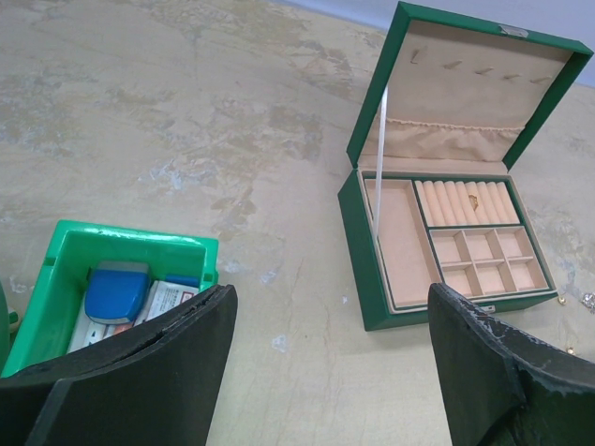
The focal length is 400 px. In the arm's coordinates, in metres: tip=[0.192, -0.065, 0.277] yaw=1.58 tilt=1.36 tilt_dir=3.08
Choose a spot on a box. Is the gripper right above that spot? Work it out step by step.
Box: at (473, 76)
Spot straight below the gripper: (248, 389)
Offset right in the image ≈ 0.176 m
Offset up in the image ≈ 0.292 m
Image right, in the arm's axes = (cos(yaw), sin(yaw)) = (cos(1.58), sin(1.58)) = (-0.009, 1.000)
Image up, in the arm's axes = (-sin(yaw), cos(yaw)) = (-1.000, -0.009)
Move = offset right × image right + offset up × image up = 0.176 × (-0.009, 1.000) + 0.292 × (-1.000, -0.009) = (-0.294, 0.173) m
Target = tip + move = (0.192, -0.065) + (-0.294, 0.173) = (-0.102, 0.108) m
Distance to move = √((-0.294)² + 0.173²) = 0.341 m
Lined up (within 0.02 m)? 0.341 ≥ 0.02, so no
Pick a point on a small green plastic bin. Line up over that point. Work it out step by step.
Small green plastic bin: at (87, 244)
Spot straight below the gripper: (248, 389)
Offset right in the image ≈ -0.145 m
Offset up in the image ≈ 0.092 m
Image right, in the arm's axes = (cos(yaw), sin(yaw)) = (cos(1.58), sin(1.58)) = (-0.009, 1.000)
Image up, in the arm's axes = (-sin(yaw), cos(yaw)) = (-1.000, -0.009)
Move = offset right × image right + offset up × image up = -0.145 × (-0.009, 1.000) + 0.092 × (-1.000, -0.009) = (-0.091, -0.146) m
Target = tip + move = (0.192, -0.065) + (-0.091, -0.146) = (0.101, -0.211) m
Distance to move = √((-0.091)² + (-0.146)²) = 0.172 m
Lined up to begin with (within 0.02 m)? 0.172 ≥ 0.02, so no
